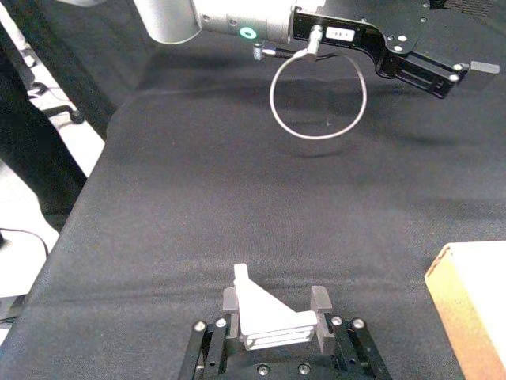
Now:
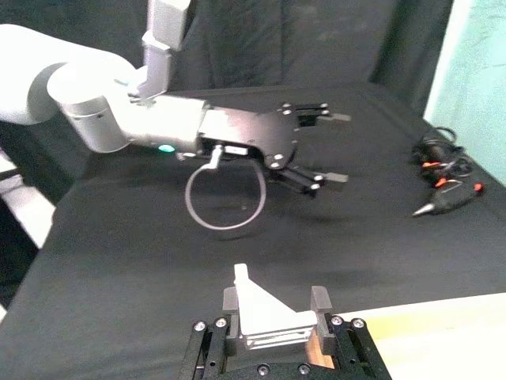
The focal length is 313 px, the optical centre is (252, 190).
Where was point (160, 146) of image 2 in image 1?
[241, 29]
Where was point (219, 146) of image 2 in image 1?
[318, 28]
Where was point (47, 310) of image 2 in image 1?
[111, 218]
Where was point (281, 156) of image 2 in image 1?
[407, 37]
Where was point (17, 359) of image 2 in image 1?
[85, 263]
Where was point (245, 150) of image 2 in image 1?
[353, 34]
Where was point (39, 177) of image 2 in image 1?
[90, 108]
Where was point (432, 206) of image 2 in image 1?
out of view
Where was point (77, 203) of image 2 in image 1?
[136, 112]
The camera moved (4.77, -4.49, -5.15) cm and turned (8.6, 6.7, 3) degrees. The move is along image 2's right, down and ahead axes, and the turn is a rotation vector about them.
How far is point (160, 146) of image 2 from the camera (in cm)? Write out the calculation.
Match in image 1: (241, 29)
Lens distortion: small
Corrected for the turn = (241, 29) rotated by (-8.6, -6.7, -3) degrees = (199, 85)
Disparity in y = 85 − 146 = -61 px
Pixels from centre = 85 − 190 = -105 px
Depth = (focal length × move down − pixels from centre × move ahead) / disparity = (313 × (-4.49) − (-105) × (-5.15)) / (-61) = (-1405.37 − 540.75) / (-61) = -1946.12 / (-61) = 31.9 cm
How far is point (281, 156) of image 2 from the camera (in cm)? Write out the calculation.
Match in image 1: (407, 37)
Lens distortion: small
Corrected for the turn = (407, 37) rotated by (-8.6, -6.7, -3) degrees = (350, 91)
Disparity in x = 350 − 281 = 69 px
Pixels from centre = 350 − 252 = 98 px
Depth = (focal length × move right − pixels from centre × move ahead) / disparity = (313 × 4.77 − 98 × (-5.15)) / 69 = (1493.01 − (-504.7)) / 69 = 1997.71 / 69 = 29.0 cm
